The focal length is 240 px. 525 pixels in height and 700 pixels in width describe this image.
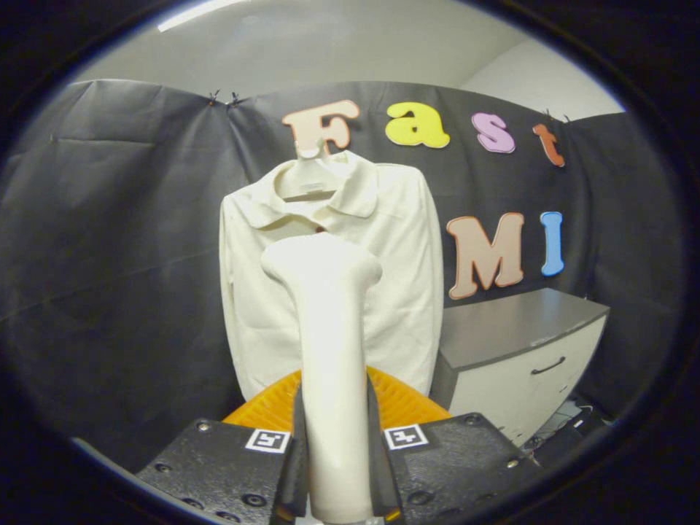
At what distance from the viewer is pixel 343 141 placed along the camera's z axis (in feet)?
2.382

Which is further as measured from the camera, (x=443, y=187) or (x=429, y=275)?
(x=443, y=187)

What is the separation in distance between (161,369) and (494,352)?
79.4 cm

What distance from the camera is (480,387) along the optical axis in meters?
0.368

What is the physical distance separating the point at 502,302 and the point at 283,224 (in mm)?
666

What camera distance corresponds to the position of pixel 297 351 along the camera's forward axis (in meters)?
0.408

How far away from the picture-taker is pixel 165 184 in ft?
1.614

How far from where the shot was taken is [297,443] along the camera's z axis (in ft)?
0.195

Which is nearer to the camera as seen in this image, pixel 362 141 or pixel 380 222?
pixel 380 222

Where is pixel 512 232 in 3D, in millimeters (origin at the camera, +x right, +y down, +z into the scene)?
(618, -138, 747)

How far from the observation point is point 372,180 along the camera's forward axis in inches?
16.27

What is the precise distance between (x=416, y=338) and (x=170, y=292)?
59.8cm

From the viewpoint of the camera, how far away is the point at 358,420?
0.086 meters

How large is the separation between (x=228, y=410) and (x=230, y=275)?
1.710 ft

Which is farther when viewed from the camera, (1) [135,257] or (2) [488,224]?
(2) [488,224]

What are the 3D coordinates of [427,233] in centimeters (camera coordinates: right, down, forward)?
(13.8, -5.9, 40.6)

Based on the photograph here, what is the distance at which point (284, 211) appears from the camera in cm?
37.9

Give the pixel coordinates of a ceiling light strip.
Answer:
[199,13]
